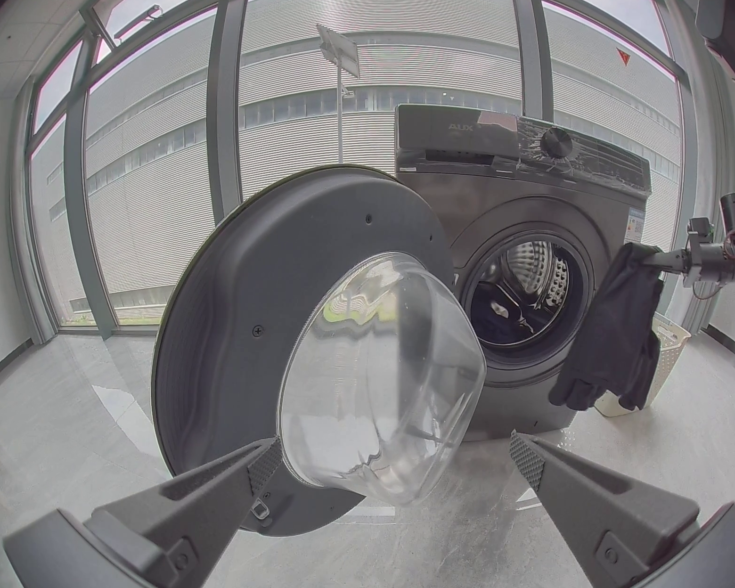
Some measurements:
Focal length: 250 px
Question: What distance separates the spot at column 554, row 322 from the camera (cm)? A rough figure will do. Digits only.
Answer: 53

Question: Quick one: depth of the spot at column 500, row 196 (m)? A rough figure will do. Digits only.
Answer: 0.39

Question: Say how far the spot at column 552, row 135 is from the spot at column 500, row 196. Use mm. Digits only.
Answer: 156

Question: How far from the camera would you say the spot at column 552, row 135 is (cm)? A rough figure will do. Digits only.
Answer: 32

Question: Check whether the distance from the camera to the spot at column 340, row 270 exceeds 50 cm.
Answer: No

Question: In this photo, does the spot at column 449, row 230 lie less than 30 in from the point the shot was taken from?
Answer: Yes

